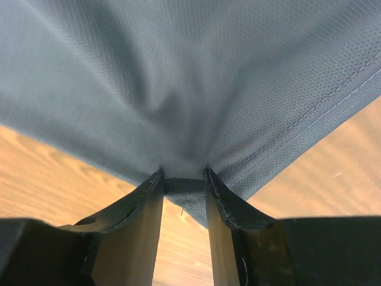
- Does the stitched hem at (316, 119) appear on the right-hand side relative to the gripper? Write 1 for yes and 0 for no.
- 1
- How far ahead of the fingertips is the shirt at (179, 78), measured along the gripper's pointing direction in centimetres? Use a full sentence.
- Moving straight along its axis, the tool tip reaches the level of the shirt at (179, 78) after 1.3 cm.
